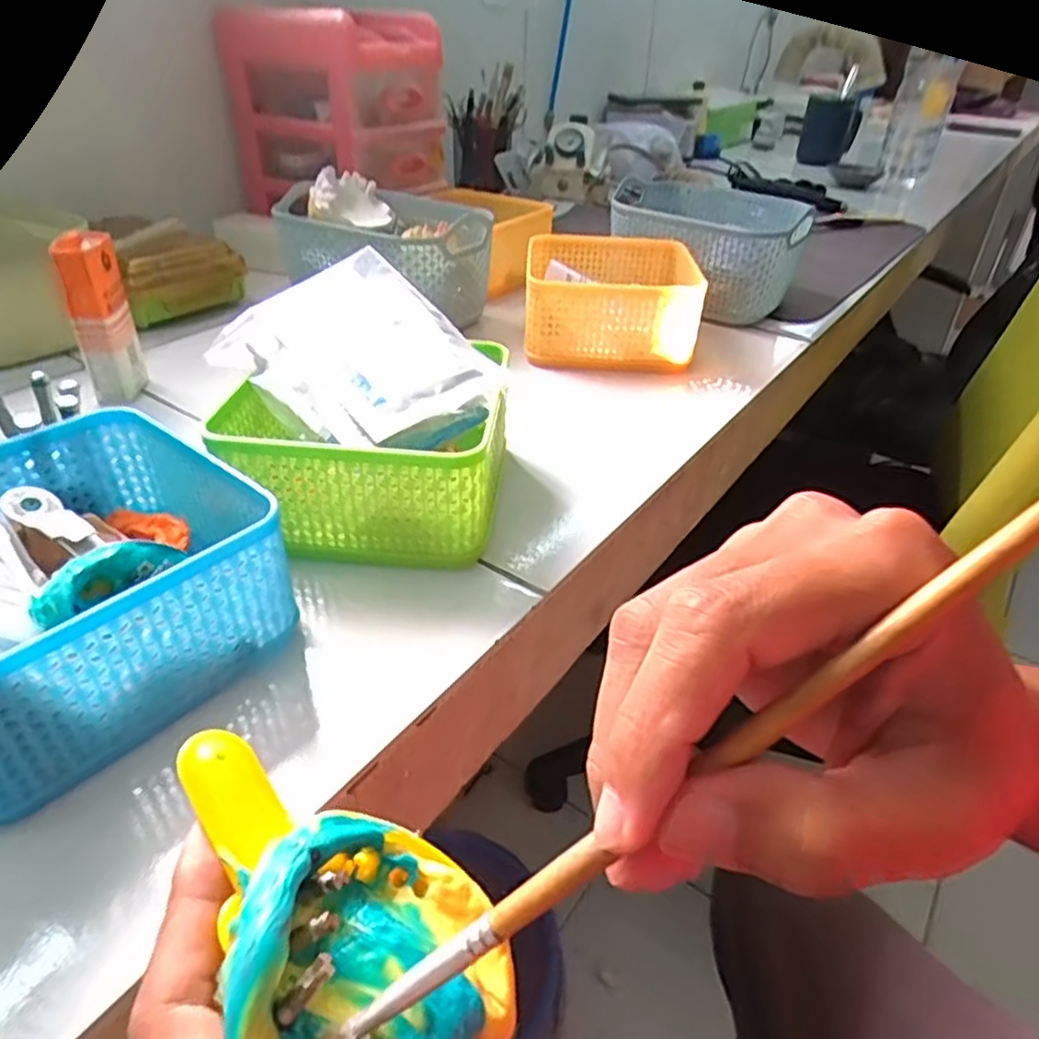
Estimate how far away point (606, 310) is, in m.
0.533
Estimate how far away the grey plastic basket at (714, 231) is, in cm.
63.9
